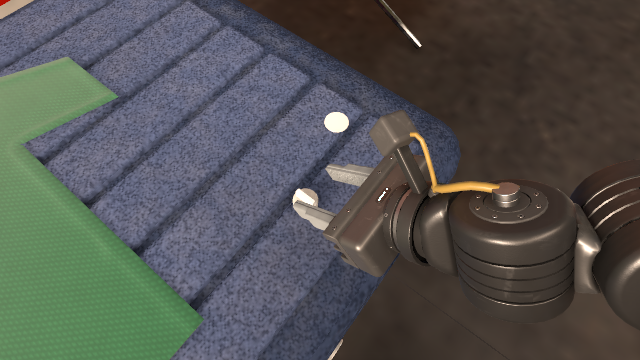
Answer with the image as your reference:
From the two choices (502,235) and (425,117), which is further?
(425,117)

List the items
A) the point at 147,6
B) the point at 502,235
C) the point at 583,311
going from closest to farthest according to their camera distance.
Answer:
the point at 502,235, the point at 147,6, the point at 583,311

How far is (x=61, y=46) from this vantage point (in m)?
0.605

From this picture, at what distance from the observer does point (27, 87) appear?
562mm

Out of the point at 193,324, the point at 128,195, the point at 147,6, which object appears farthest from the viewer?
the point at 147,6

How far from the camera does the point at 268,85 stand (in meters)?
0.574

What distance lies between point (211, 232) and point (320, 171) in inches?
7.01

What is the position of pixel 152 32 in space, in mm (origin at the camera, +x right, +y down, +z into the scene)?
(-310, -273, 624)

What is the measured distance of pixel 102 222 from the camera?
0.463 meters

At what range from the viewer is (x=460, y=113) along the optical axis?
3.479ft

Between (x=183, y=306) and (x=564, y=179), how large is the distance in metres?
1.041

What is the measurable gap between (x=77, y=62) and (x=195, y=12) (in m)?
0.226

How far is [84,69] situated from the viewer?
59.4cm

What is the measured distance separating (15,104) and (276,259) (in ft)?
1.648

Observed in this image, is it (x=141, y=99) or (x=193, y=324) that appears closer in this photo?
(x=193, y=324)

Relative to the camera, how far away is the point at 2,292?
422 mm

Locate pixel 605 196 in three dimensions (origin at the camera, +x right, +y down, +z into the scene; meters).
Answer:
(0.173, 0.010, 0.204)

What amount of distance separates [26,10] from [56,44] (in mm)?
123

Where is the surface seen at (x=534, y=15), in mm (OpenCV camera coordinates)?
(803, -616, 1261)

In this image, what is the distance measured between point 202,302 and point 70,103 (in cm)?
40.0

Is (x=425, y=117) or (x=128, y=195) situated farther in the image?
(x=425, y=117)

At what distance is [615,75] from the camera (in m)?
1.139

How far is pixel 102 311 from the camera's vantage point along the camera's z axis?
41.5cm
